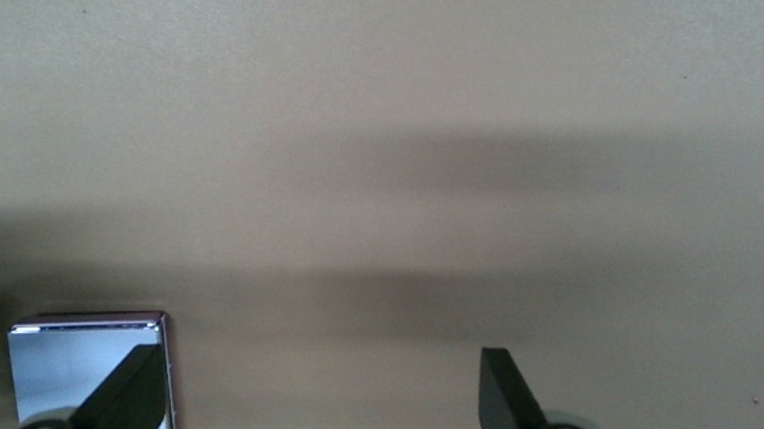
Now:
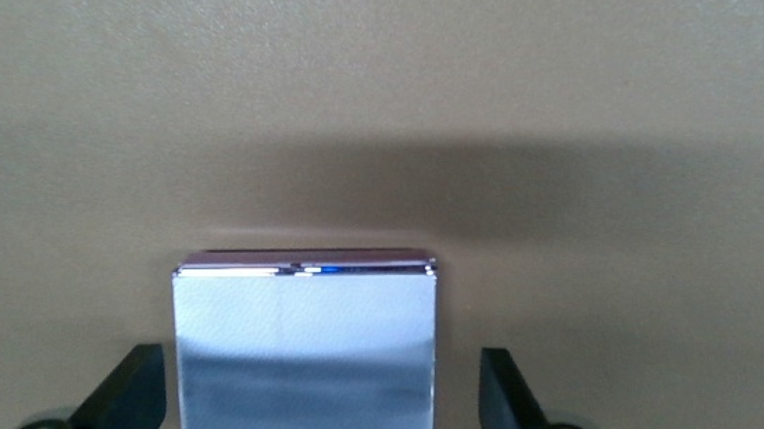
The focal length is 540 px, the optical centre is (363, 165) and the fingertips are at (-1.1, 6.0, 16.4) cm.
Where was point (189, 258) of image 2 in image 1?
[21, 321]
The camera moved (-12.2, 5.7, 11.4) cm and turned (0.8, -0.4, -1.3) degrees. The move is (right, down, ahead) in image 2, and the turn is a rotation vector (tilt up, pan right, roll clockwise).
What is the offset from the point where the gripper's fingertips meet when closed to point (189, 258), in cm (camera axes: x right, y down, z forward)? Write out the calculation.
Match in image 1: (21, 321)
Lens distortion: small
Without the rotation = (21, 321) rotated by (-0.8, 0.4, 1.3) degrees = (21, 321)
Parallax in x = 21 − 189 = -168 px
Pixels from centre = 21 − 363 = -342 px
Depth = (focal length × move right − pixels from centre × move ahead) ÷ parallax = (540 × (-12.2) − (-342) × 11.4) ÷ (-168) = (-6588 − (-3898.8)) ÷ (-168) = -2689.2 ÷ (-168) = 16.0 cm
Right of the camera = (x − centre x) × depth ÷ focal length = (189 − 363) × 16.0 ÷ 540 = -5.2 cm
Down from the camera = (y − centre y) × depth ÷ focal length = (258 − 165) × 16.0 ÷ 540 = 2.8 cm
Offset = (right, down, depth) − fingertips = (-5.2, 2.8, 16.0) − (-1.1, 6.0, 16.4) = (-4.1, -3.2, -0.4) cm
Between the fingers? no
